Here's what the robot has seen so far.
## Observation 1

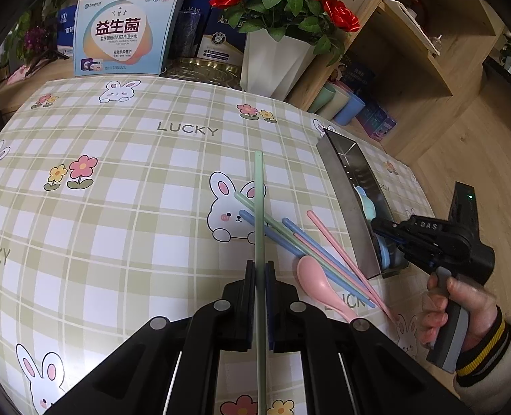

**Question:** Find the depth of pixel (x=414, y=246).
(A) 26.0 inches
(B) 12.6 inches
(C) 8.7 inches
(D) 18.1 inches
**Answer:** (C)

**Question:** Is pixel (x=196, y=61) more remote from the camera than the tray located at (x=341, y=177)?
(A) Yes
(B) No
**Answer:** (A)

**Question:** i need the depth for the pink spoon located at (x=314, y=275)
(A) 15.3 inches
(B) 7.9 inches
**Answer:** (B)

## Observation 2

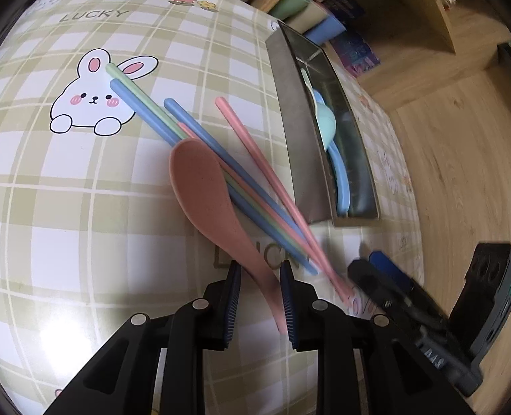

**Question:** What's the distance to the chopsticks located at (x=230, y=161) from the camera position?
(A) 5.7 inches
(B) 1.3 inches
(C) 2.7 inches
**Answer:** (A)

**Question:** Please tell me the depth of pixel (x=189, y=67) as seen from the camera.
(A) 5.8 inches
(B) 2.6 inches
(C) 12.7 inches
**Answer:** (A)

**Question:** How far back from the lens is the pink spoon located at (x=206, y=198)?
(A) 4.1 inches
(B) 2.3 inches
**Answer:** (A)

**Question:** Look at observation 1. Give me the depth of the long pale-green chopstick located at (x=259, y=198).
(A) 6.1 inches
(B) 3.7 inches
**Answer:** (A)

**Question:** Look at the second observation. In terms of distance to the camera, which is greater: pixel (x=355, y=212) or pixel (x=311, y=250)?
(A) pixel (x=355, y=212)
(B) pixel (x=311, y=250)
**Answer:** (A)

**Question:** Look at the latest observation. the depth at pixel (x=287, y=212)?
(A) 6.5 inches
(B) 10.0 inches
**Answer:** (A)

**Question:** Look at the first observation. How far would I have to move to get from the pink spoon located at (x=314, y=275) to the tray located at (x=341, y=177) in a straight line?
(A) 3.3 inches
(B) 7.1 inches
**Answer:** (B)

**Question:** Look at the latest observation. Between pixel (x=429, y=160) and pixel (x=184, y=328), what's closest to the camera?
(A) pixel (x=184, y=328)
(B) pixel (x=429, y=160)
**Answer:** (A)

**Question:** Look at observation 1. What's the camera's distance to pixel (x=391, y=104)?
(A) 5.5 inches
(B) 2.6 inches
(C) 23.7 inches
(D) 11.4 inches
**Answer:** (C)

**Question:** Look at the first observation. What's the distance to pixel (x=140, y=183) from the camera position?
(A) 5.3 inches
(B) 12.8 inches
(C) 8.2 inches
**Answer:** (C)

